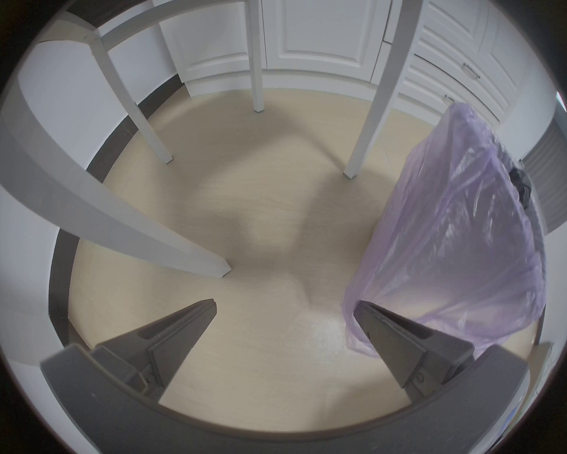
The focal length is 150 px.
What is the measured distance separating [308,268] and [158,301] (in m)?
0.301

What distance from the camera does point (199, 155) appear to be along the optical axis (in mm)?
361

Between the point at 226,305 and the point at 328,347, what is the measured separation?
18.5 cm

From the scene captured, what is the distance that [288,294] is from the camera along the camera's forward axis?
24.0 cm

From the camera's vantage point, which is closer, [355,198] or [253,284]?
[253,284]

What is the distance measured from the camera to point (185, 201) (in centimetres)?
30.9

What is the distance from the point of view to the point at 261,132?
38.7 centimetres

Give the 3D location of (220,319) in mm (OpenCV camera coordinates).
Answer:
(-107, 157, 226)

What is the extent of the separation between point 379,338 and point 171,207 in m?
0.409

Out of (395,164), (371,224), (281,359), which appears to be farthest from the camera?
(395,164)

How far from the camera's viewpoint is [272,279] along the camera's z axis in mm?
250

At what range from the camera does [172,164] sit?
356mm

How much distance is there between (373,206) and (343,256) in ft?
0.440

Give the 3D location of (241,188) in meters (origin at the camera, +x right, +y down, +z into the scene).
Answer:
(-0.088, -0.084, 0.315)

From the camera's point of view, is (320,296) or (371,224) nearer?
(320,296)

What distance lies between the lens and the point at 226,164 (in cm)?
34.3

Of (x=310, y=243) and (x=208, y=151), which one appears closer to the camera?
(x=310, y=243)

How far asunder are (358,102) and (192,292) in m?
0.823

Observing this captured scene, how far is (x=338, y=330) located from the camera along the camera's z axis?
8.51 inches

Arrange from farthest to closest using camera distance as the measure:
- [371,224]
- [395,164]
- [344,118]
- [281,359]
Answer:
[344,118], [395,164], [371,224], [281,359]

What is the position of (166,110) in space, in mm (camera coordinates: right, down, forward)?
(-562, -565, 504)

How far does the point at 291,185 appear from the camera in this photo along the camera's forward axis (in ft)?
1.034

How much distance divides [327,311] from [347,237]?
0.136 metres
